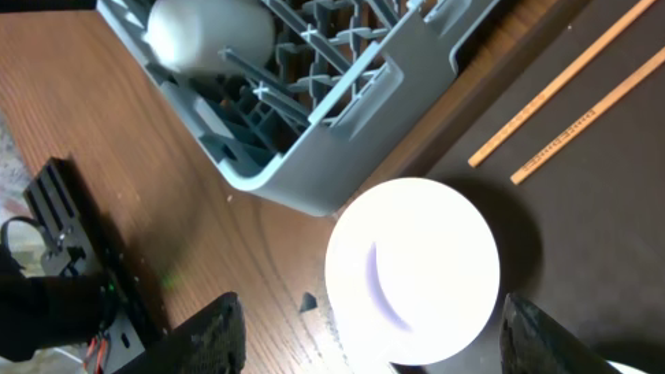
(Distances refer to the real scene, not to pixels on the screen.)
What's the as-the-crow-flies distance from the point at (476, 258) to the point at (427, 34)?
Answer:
5.9 inches.
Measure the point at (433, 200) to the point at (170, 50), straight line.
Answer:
9.2 inches.
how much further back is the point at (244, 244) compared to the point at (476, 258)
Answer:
5.1 inches.
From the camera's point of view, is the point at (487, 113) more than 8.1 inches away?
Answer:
Yes.
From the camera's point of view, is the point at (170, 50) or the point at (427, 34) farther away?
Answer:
The point at (170, 50).
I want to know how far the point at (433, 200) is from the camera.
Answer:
11.9 inches.
